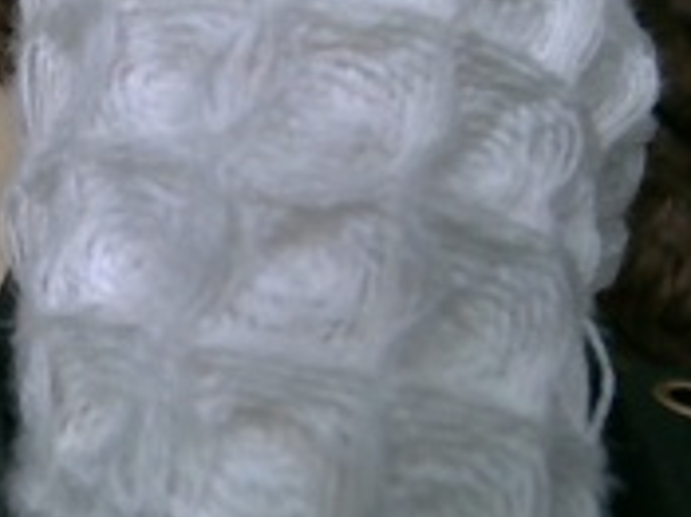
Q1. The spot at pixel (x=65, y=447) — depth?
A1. 6.3 centimetres

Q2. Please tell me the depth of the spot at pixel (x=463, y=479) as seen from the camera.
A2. 6.4 centimetres

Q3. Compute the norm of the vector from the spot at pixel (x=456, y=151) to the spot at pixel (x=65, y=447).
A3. 3.7 centimetres

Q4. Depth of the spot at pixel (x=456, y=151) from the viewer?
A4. 6.8 centimetres

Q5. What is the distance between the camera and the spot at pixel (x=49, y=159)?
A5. 6.7 centimetres

